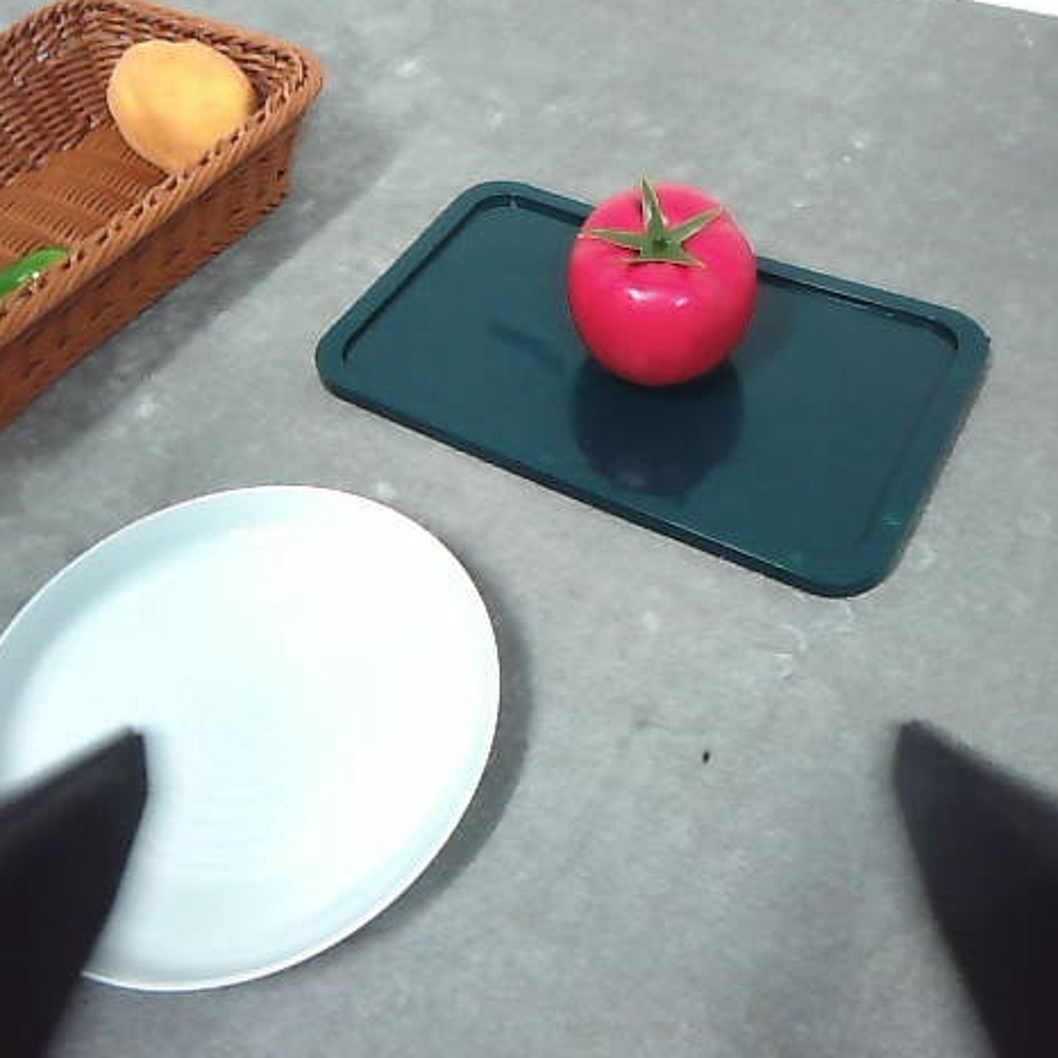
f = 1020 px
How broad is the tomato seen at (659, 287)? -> about 7.5 centimeters
